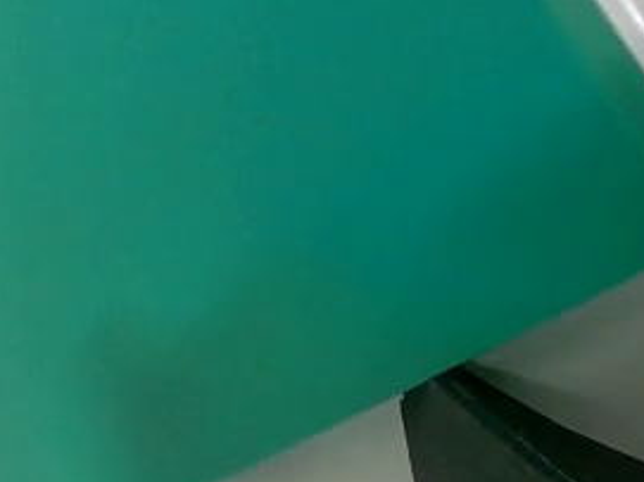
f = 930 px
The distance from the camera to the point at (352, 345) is 16 cm.
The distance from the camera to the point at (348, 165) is 15 cm.
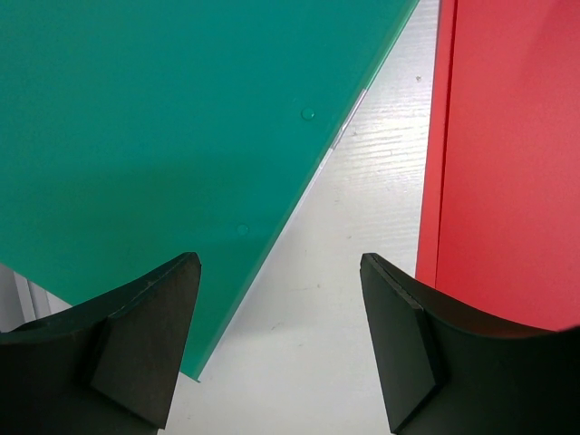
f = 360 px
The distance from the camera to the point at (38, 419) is 6 cm.
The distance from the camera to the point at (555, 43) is 22 cm.
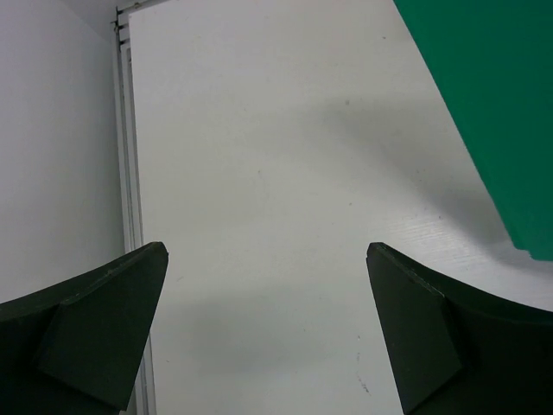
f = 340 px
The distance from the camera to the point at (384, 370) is 37 cm.
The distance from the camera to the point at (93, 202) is 53 cm.
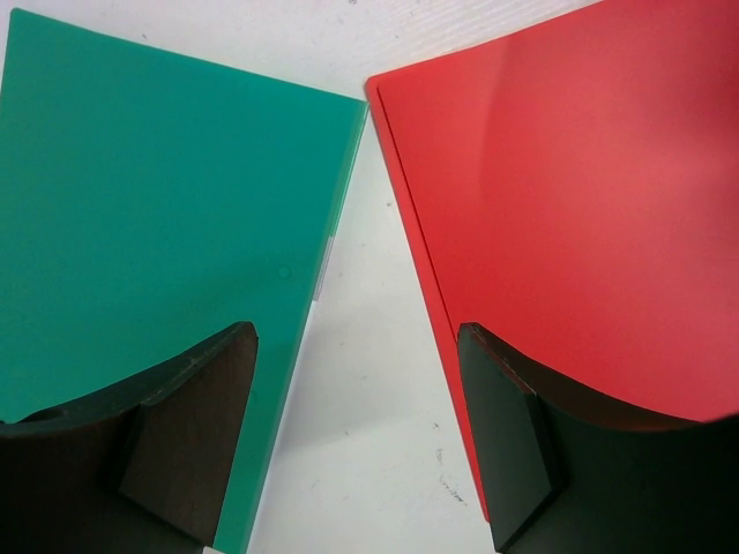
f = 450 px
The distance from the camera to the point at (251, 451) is 30 cm.
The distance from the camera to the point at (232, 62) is 29 cm.
